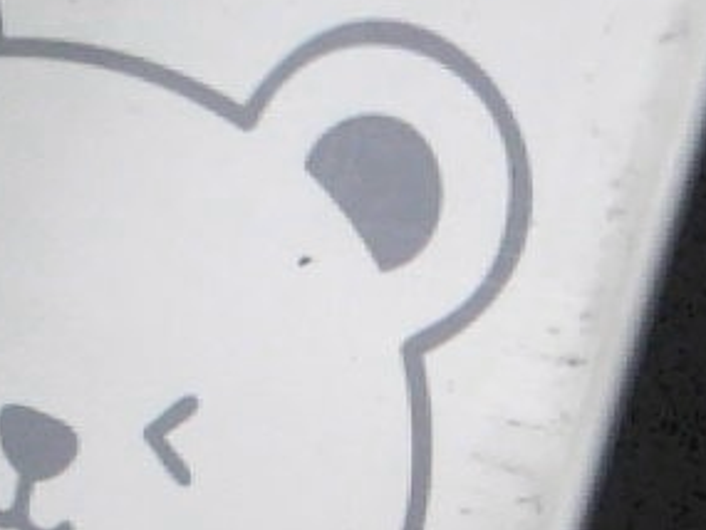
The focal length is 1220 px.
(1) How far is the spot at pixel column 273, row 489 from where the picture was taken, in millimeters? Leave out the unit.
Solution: 131
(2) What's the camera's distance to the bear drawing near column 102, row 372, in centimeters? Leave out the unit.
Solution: 14
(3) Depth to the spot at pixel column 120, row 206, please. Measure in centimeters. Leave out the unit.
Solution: 14
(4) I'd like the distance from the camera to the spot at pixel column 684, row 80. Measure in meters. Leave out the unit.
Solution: 0.11
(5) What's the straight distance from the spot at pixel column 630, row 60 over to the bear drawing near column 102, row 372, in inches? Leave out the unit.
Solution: 3
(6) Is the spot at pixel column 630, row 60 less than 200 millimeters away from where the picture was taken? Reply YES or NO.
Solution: YES
